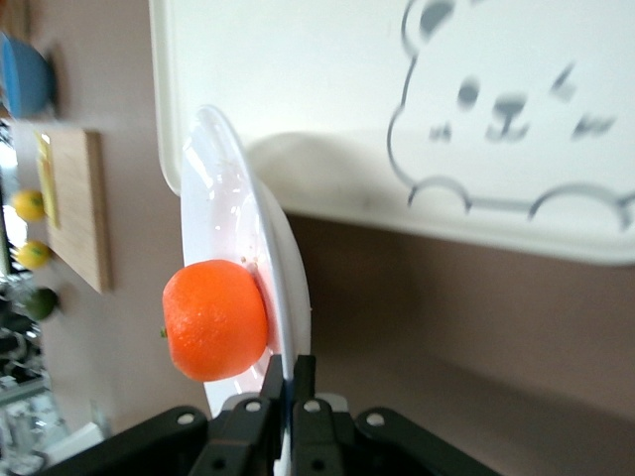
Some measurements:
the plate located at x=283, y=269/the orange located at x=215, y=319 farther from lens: The orange.
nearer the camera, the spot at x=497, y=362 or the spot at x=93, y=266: The spot at x=497, y=362.
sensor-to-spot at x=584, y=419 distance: 150 millimetres.
